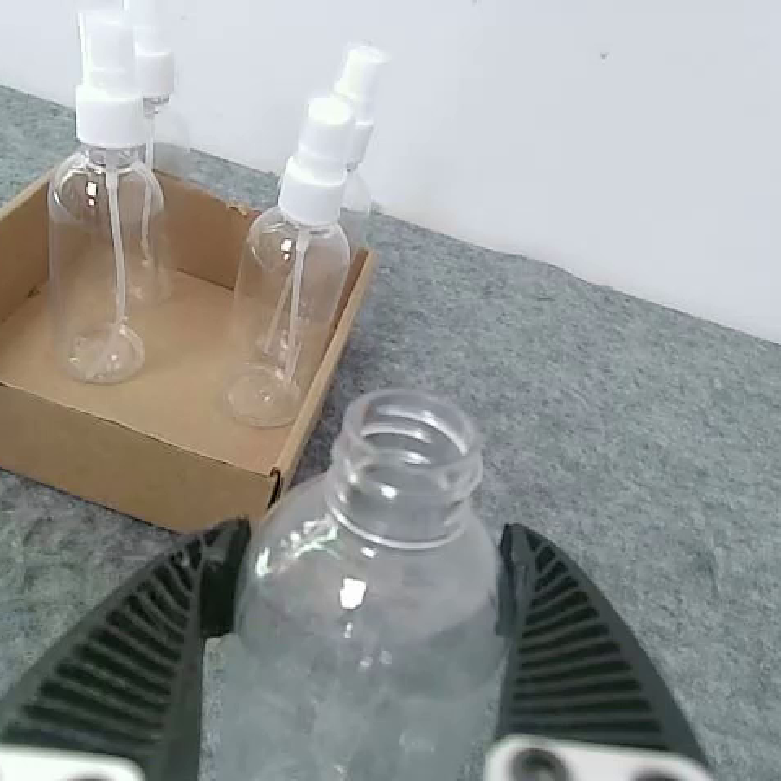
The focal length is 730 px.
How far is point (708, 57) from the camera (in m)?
0.378
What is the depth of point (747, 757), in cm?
27.1
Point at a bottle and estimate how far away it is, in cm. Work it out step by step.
Position in the image: (365, 651)
Edges: (239, 580), (496, 598)
Apparent span = √((496 − 239)² + (598 − 580)²) = 258 px
Real span ≈ 4.0 cm
Distance = focal length × real span / apparent span = 730 × 4.0 / 258 = 11.3 cm
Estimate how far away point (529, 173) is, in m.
0.436
